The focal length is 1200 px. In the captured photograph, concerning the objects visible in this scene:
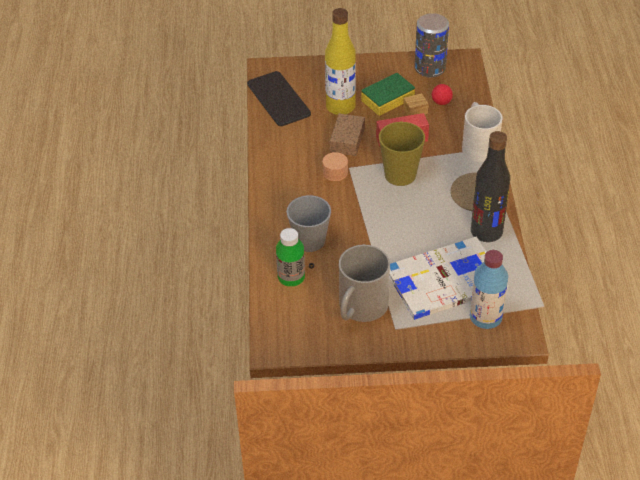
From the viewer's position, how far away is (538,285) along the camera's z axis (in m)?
3.08

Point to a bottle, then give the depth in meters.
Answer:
[491, 192], 2.093 meters

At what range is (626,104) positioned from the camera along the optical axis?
3.56m

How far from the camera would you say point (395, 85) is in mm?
2450

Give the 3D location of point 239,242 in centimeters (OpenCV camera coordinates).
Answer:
(-21.5, 0.7, 320.2)

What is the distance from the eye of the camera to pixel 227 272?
123.22 inches

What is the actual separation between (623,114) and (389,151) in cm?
153.0

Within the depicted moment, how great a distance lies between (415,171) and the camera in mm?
2274

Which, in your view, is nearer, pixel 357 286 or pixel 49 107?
pixel 357 286

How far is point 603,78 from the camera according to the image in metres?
3.64

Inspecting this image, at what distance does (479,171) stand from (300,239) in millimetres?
341

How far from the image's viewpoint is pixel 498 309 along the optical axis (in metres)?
2.02

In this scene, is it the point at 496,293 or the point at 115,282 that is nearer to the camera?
the point at 496,293

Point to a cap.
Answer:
[335, 166]

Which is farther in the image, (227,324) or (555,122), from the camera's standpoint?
(555,122)

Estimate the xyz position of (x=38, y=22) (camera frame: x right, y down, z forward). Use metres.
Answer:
(-0.911, -0.704, 3.882)

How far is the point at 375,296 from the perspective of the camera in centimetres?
202.1

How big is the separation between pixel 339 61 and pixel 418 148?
0.26 m

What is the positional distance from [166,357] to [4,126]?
40.32 inches
